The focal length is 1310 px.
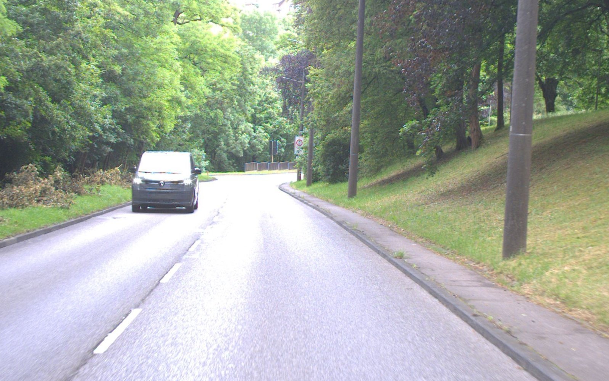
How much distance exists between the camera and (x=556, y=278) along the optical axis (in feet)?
52.4

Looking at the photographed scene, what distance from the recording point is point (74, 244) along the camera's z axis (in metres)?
23.9

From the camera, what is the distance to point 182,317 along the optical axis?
42.4 ft

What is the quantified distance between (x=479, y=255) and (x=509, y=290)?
16.9 feet

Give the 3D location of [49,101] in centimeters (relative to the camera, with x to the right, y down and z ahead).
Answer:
(-779, -271, 3995)

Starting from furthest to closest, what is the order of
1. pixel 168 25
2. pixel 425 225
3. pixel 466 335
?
pixel 168 25 → pixel 425 225 → pixel 466 335

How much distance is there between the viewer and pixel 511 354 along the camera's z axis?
10.7 meters

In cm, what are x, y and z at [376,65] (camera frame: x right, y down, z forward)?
(285, -489, 5176)

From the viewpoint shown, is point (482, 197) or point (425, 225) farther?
point (482, 197)

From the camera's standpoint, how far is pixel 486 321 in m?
12.4

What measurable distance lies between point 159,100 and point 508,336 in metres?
53.4

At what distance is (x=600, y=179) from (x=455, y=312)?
14.0 m

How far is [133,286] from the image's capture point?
16091mm

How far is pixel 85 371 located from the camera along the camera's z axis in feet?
31.3

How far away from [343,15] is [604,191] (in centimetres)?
3107

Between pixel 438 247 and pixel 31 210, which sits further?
pixel 31 210

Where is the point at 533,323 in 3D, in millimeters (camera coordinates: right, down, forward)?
(2156, 1241, 12317)

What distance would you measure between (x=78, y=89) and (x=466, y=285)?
29052mm

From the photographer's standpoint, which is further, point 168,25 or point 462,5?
point 168,25

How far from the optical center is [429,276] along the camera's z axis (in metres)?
17.4

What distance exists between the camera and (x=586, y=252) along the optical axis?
17.8 metres

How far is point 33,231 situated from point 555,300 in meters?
13.5

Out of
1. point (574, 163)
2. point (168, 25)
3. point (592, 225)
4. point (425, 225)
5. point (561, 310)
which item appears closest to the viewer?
point (561, 310)
